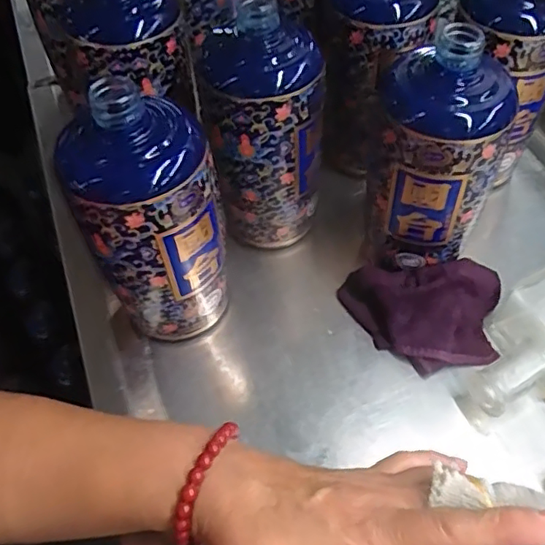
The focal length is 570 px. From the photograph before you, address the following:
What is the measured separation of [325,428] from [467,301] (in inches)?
5.21

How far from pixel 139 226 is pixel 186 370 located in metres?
0.14

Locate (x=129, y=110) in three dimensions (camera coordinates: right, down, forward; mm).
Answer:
(-72, -82, 288)

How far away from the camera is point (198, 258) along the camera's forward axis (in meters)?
0.35

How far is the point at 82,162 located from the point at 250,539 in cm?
20.4

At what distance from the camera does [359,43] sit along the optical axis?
0.39 metres

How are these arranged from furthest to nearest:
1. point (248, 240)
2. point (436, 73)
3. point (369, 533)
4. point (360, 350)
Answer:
point (248, 240) > point (360, 350) > point (436, 73) > point (369, 533)

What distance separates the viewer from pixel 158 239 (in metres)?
0.32

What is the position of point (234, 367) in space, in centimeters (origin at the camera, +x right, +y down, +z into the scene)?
(-2.6, 6.7, 41.2)

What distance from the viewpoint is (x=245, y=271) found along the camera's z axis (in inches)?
17.98

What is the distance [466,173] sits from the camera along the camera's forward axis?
33.1 cm

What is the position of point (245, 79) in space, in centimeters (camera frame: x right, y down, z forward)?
(-1.6, -11.9, 34.7)

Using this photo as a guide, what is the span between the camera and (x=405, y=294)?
0.38 metres

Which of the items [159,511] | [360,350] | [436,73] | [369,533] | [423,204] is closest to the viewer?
[369,533]

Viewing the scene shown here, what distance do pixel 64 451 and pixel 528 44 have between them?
375mm

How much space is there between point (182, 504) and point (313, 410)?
133 mm

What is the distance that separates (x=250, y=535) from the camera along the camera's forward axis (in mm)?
251

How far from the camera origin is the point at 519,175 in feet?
1.62

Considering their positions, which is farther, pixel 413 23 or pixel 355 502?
pixel 413 23

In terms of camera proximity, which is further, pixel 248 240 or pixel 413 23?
pixel 248 240

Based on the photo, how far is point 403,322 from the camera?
39.1 cm

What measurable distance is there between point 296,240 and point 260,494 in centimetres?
24.1
